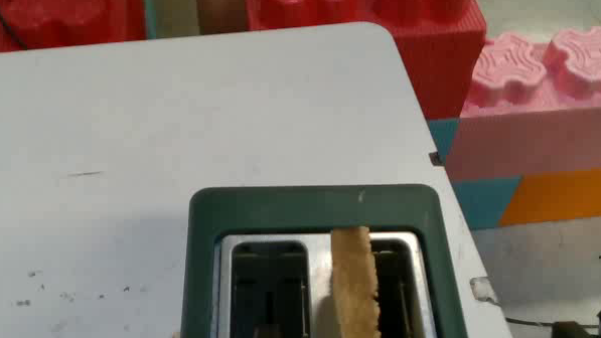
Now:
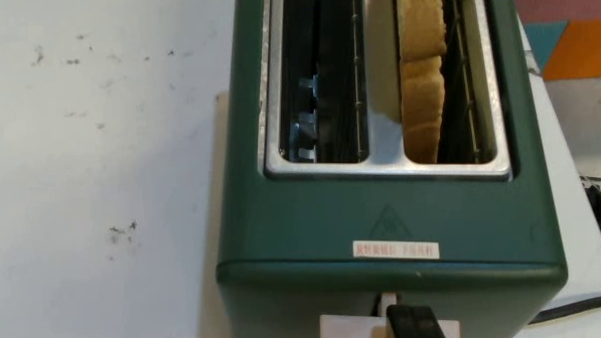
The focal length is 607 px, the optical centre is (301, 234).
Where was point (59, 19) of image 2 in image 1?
[12, 254]
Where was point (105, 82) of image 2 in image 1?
[55, 326]
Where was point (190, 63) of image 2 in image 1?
[146, 300]
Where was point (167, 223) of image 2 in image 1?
out of view
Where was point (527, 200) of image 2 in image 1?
out of view
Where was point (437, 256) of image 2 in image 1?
out of view
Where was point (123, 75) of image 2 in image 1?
[75, 317]
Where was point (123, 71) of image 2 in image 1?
[75, 312]
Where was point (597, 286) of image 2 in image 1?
out of view
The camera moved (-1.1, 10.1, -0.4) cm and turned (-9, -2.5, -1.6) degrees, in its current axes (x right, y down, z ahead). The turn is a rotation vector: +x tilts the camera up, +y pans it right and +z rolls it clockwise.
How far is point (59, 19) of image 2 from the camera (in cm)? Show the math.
In image 1: (12, 254)
Lens distortion: small
Corrected for the turn = (12, 254) rotated by (9, 2.5, 1.6) degrees = (43, 151)
Disparity in y = 151 - 19 = 132 px
Pixels from centre = 151 - 234 = -83 px
Depth = (focal length * move down - pixels from centre * move ahead) / disparity = (607 * 10.1 - (-83) * (-0.4)) / 132 = (6130.7 - 33.2) / 132 = 6097.5 / 132 = 46.2 cm
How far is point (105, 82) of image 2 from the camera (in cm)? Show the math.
In image 1: (55, 326)
Lens distortion: small
Corrected for the turn = (55, 326) rotated by (9, 2.5, 1.6) degrees = (87, 223)
Disparity in y = 223 - 82 = 141 px
Pixels from centre = 223 - 234 = -11 px
Depth = (focal length * move down - pixels from centre * move ahead) / disparity = (607 * 10.1 - (-11) * (-0.4)) / 141 = (6130.7 - 4.4) / 141 = 6126.3 / 141 = 43.4 cm
